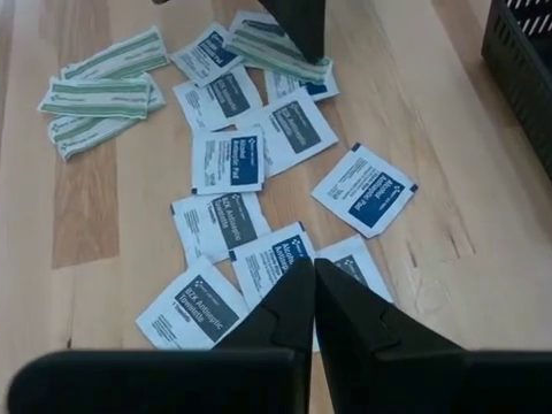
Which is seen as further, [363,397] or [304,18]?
[304,18]

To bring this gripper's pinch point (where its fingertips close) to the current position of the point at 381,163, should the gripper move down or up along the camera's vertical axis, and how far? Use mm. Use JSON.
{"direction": "up", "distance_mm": 47}

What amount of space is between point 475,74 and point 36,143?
33.1 centimetres

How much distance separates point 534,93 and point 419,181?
0.268 ft

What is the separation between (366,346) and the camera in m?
0.062

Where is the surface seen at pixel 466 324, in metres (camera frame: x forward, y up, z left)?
(0.209, -0.066, -0.107)

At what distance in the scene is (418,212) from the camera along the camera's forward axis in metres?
0.235

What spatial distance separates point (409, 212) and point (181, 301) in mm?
152

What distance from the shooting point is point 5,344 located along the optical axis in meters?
0.227

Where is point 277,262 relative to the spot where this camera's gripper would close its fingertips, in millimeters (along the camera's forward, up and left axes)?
(119, -15, 10)

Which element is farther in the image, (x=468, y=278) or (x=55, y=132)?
(x=55, y=132)

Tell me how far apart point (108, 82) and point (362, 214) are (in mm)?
218

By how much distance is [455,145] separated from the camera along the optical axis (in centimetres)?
25.0

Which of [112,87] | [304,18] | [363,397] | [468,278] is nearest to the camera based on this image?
[363,397]

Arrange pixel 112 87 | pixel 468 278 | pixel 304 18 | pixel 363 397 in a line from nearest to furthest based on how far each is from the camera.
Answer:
pixel 363 397
pixel 468 278
pixel 304 18
pixel 112 87

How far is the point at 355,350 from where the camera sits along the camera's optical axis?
67 mm

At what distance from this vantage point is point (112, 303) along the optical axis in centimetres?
23.1

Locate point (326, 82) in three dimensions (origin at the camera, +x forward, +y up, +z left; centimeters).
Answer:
(27.8, 9.3, -3.7)

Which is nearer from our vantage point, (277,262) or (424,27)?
(277,262)

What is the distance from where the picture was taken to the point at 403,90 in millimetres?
271

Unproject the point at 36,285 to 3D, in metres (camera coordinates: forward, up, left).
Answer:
(0.239, -0.051, 0.154)

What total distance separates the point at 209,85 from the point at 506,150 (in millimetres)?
214

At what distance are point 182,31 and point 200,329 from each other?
239 mm

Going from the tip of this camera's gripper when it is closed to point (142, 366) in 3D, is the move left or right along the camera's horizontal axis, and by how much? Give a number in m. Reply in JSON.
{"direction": "left", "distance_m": 0.023}

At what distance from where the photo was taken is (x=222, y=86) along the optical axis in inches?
11.15

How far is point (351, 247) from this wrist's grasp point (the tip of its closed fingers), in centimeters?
12.6

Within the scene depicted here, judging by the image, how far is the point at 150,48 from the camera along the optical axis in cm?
30.2
